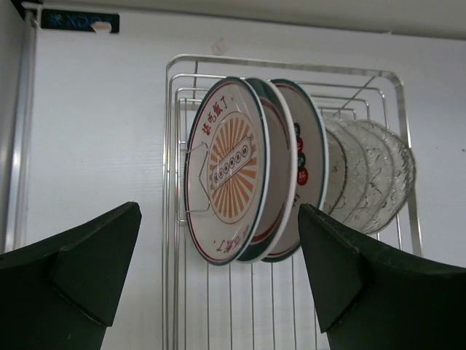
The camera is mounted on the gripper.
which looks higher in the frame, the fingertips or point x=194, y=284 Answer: The fingertips are higher in the frame.
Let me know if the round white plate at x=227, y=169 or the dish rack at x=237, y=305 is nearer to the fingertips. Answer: The round white plate is nearer.
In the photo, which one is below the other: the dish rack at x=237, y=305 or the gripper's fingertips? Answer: In the photo, the dish rack at x=237, y=305 is below the gripper's fingertips.
